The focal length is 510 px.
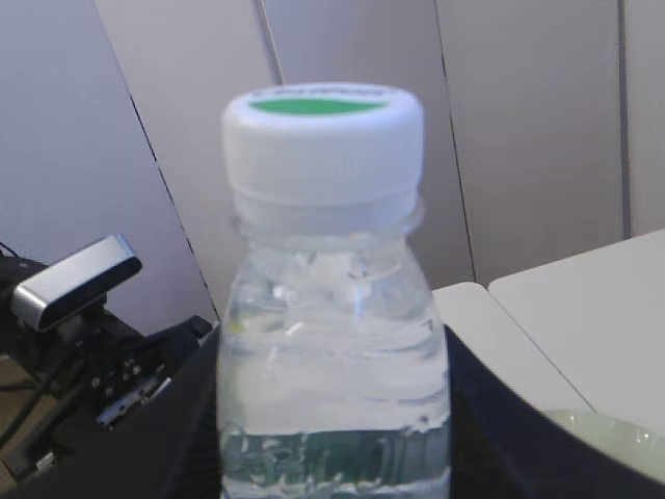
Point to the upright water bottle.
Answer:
(327,313)

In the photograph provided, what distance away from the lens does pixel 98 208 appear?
3.401 feet

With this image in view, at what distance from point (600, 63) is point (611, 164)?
21.8 cm

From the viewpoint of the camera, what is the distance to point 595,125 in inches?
41.40

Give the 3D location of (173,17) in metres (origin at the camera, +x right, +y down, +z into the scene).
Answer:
(-0.283, -0.372, 0.903)

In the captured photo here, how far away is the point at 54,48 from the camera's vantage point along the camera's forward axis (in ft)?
3.007

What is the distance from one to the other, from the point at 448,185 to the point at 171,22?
64.0 cm

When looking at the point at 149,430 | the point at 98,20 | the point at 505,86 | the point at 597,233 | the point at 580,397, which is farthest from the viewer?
the point at 597,233

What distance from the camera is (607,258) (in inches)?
31.72

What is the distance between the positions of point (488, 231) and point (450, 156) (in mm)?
216

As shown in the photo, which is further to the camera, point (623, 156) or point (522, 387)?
point (623, 156)

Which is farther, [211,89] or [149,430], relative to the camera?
[211,89]

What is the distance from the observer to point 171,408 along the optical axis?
8.1 centimetres

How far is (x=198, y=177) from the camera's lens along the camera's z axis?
102.2 cm

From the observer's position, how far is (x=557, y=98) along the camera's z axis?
1030 mm

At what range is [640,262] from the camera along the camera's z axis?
777 mm

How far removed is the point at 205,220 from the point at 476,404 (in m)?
1.023

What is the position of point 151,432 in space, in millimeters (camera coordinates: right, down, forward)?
(-26, 29, 74)
